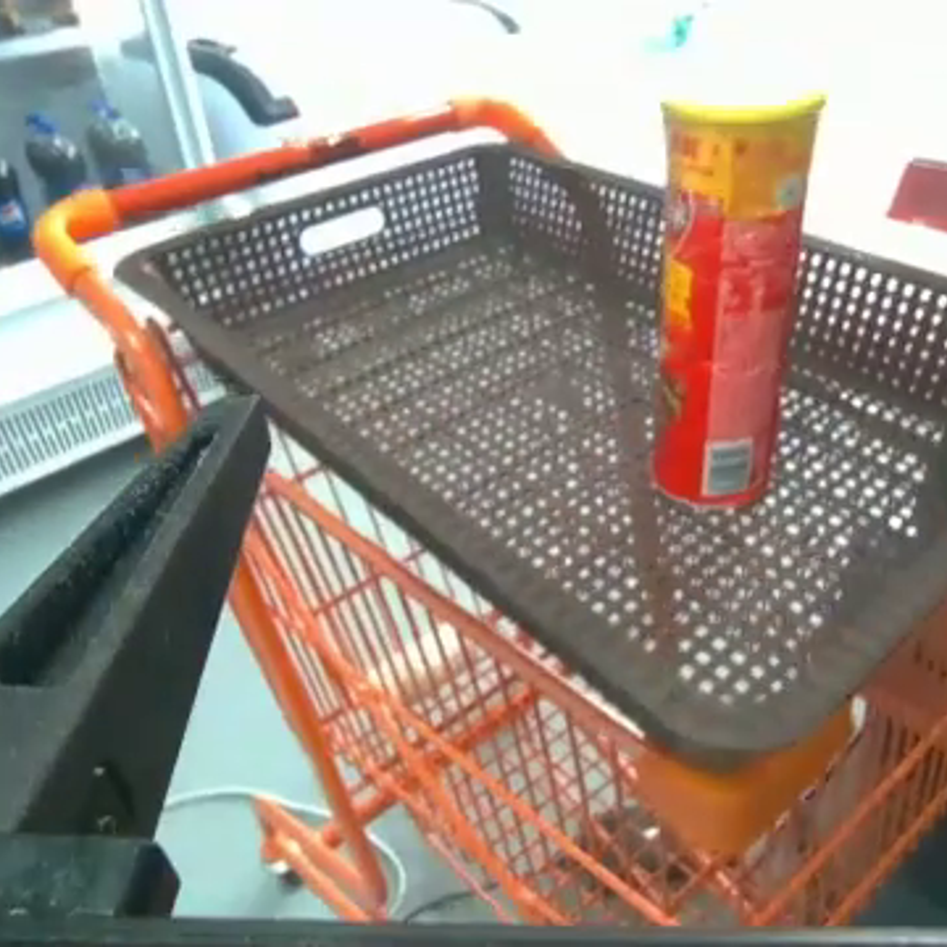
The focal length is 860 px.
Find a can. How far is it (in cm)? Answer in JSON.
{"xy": [740, 148], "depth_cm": 34.8}
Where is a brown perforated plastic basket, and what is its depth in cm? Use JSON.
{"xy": [443, 345], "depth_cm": 59.9}
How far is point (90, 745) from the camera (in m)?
0.077
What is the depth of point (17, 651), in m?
0.082
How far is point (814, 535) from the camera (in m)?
0.448
